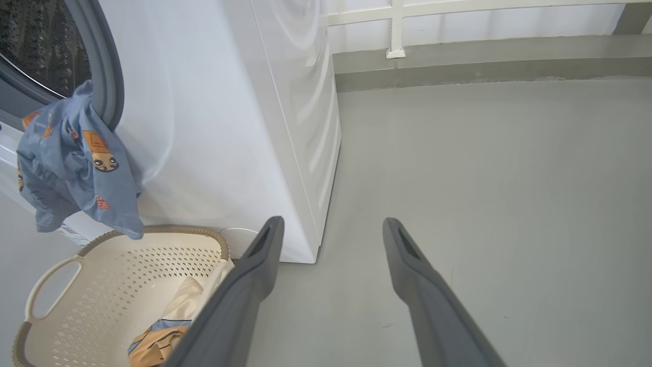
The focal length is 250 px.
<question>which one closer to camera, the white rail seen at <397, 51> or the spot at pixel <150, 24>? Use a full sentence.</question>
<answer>Checking the white rail seen at <397, 51> against the spot at pixel <150, 24>, the one with less depth is the spot at pixel <150, 24>.</answer>
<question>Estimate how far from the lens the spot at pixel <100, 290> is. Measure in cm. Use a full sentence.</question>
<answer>The spot at pixel <100, 290> has a depth from the camera of 40.8 cm.</answer>
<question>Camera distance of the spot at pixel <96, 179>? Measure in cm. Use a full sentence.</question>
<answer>The spot at pixel <96, 179> appears at a camera distance of 28.4 cm.</answer>
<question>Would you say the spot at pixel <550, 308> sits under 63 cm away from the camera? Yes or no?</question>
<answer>Yes.</answer>
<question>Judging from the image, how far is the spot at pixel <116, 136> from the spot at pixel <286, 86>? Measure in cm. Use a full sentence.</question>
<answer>The 3D distance between the spot at pixel <116, 136> and the spot at pixel <286, 86> comes to 21.9 cm.</answer>
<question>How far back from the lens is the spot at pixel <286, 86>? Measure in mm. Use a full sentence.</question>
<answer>Measured from the camera, the spot at pixel <286, 86> is 290 mm away.</answer>
